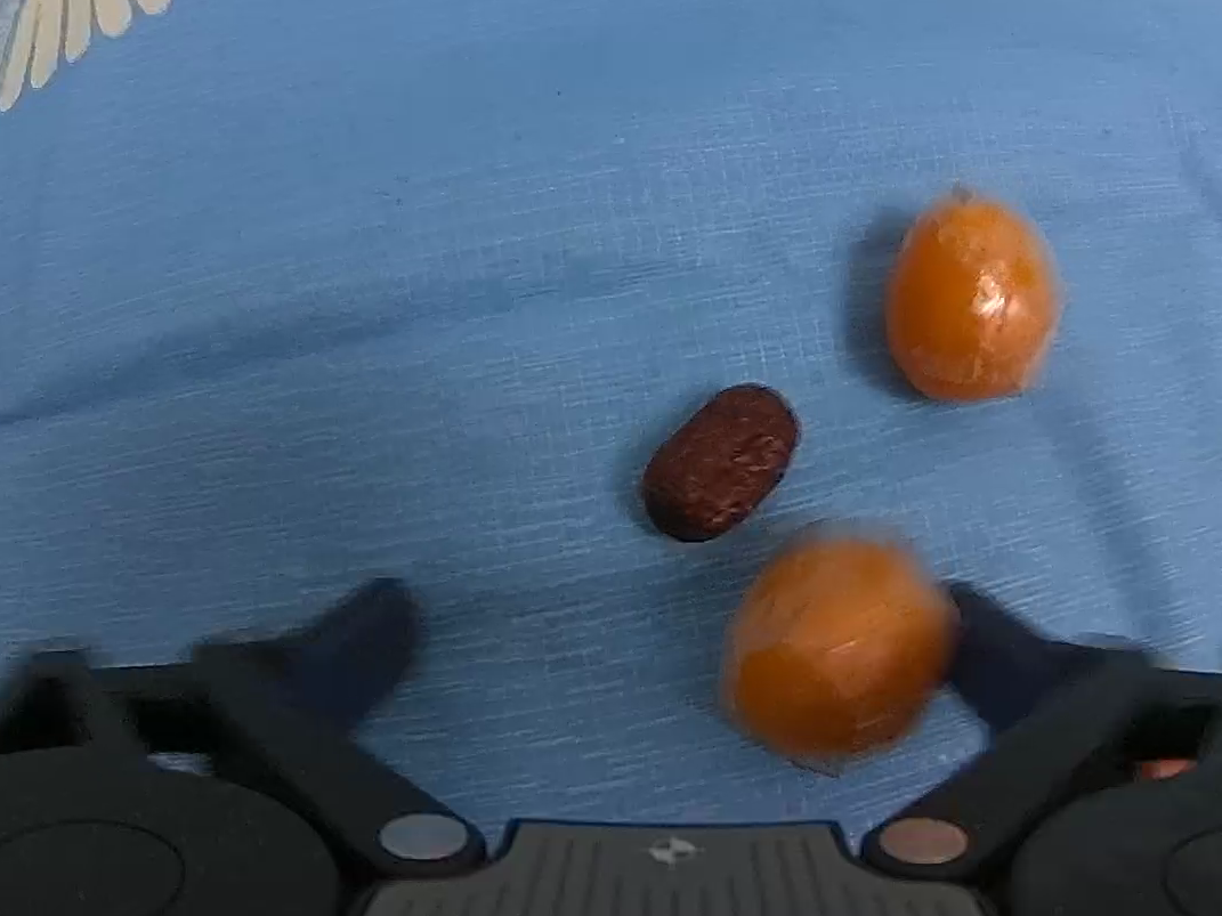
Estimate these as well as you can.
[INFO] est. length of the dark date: 3.3 centimeters.
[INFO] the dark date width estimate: 2.0 centimeters.
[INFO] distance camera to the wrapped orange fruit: 12.2 centimeters.
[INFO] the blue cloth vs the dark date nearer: The dark date.
